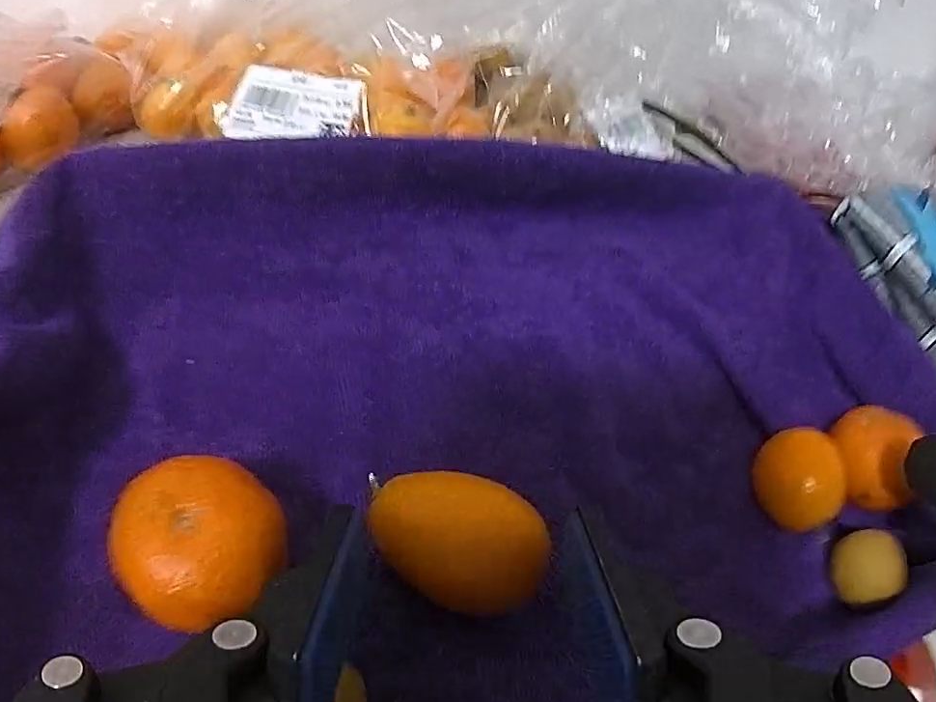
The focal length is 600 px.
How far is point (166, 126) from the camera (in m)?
0.229
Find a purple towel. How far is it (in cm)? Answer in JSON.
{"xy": [437, 300], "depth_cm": 20.4}
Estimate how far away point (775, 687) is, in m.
0.069
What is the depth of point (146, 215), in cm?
17.8
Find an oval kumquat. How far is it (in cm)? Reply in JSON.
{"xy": [461, 542], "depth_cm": 12.6}
